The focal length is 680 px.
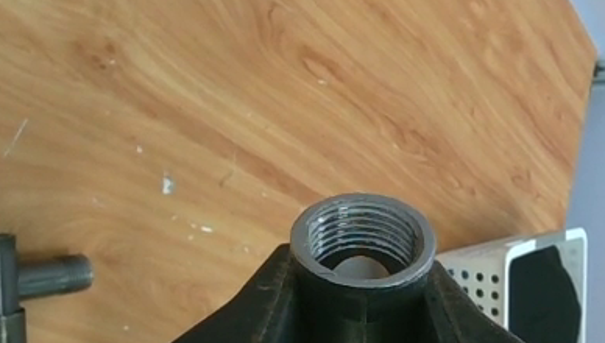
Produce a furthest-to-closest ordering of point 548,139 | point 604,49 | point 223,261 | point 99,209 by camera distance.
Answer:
1. point 604,49
2. point 548,139
3. point 223,261
4. point 99,209

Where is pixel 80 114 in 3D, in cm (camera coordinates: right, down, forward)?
(-11.8, -3.0, 37.3)

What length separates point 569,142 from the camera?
90.2 cm

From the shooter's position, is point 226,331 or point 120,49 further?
point 120,49

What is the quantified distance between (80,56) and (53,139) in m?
0.047

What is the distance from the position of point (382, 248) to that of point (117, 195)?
0.904 ft

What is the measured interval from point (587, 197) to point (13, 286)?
853 millimetres

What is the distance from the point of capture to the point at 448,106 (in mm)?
653

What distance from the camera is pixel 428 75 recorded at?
2.053 ft

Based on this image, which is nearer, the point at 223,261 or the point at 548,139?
the point at 223,261

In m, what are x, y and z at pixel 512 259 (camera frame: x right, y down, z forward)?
(0.187, 0.078, 0.582)

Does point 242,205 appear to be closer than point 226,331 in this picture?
No

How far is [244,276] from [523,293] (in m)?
0.313

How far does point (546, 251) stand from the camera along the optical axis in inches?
26.63

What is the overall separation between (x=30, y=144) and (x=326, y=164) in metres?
0.229

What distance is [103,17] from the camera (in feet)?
1.251

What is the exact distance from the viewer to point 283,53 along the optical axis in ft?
1.585

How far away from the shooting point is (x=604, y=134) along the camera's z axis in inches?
39.02

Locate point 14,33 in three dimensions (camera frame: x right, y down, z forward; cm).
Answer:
(-14.1, -6.8, 34.6)

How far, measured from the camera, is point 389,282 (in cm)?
12.0

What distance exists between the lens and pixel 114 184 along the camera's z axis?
38.8 cm

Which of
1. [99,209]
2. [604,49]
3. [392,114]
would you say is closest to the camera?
[99,209]

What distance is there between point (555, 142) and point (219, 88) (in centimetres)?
57.3
